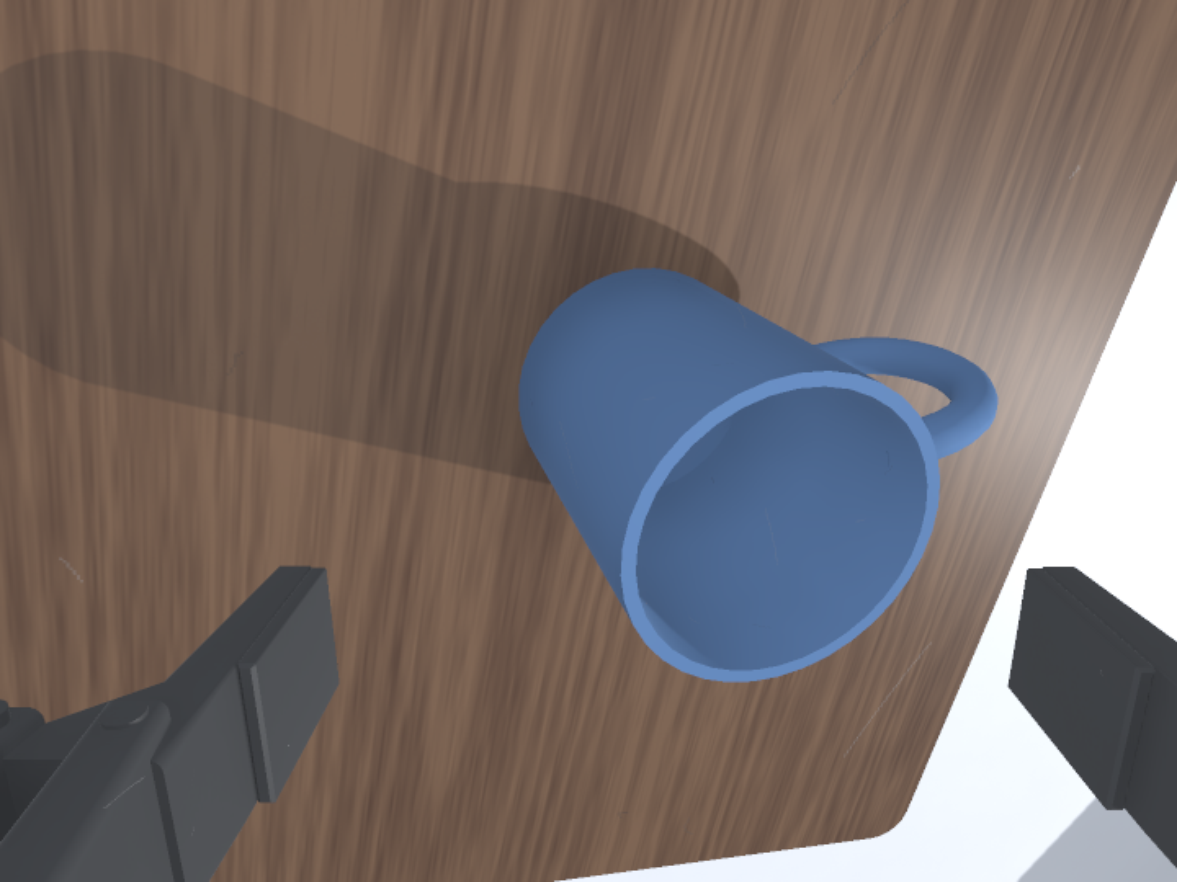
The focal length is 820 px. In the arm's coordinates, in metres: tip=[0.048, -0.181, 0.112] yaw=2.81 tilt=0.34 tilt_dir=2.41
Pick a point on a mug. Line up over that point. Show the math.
Mug: pixel (760, 487)
Going straight down, the gripper lands at: (516, 385)
Offset right in the image ~ 0.061 m
Offset up in the image ~ -0.026 m
Image right, in the arm's axes = (cos(yaw), sin(yaw)) = (cos(2.81), sin(2.81)) = (-0.946, 0.326)
Image up, in the arm's axes = (-sin(yaw), cos(yaw)) = (-0.326, -0.946)
Move = offset right * image right + offset up * image up = 0.061 * (-0.946, 0.326) + (-0.026) * (-0.326, -0.946) = (-0.049, 0.044) m
Target = tip + move = (0.048, -0.181) + (-0.049, 0.044) = (-0.001, -0.137) m
Length of the move = sqrt((-0.049)**2 + 0.044**2) = 0.066 m
Lined up to begin with (within 0.02 m)? 0.066 >= 0.02, so no
